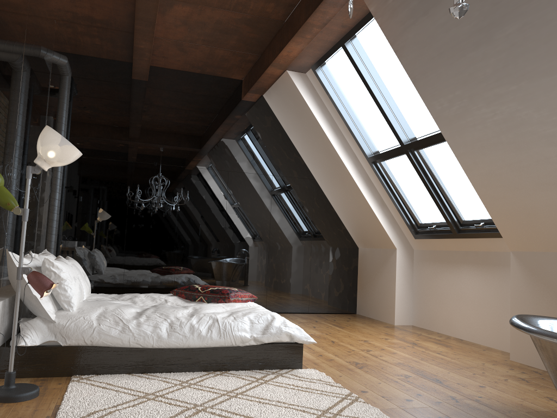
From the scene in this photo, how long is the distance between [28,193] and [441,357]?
3.66 m

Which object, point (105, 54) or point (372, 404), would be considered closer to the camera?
point (372, 404)

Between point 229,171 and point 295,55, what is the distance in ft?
7.04

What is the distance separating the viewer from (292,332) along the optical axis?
362cm

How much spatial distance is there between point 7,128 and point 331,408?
314 centimetres

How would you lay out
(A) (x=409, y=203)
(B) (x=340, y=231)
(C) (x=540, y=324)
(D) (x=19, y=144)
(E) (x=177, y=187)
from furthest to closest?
(B) (x=340, y=231), (E) (x=177, y=187), (A) (x=409, y=203), (D) (x=19, y=144), (C) (x=540, y=324)

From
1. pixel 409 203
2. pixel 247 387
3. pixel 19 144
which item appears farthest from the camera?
pixel 409 203

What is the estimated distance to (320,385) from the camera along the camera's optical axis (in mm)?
3250

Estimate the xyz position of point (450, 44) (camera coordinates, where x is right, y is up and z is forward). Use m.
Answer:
(1.32, 1.27, 3.72)

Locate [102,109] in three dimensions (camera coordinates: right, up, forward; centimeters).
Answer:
(-235, 133, 644)

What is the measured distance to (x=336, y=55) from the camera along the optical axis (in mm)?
5530

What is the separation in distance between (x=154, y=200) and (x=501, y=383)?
15.4 feet

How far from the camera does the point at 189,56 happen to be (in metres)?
6.30

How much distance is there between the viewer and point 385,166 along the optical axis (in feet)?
19.7

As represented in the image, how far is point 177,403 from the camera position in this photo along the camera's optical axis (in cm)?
273

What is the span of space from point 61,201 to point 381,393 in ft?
15.7

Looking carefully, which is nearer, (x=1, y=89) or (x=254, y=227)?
(x=1, y=89)

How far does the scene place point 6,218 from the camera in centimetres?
390

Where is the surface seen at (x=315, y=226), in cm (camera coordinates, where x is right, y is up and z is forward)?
(56, -26, 727)

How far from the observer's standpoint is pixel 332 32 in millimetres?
5005

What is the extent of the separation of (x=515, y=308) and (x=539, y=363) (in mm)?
503

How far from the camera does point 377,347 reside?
15.6 feet
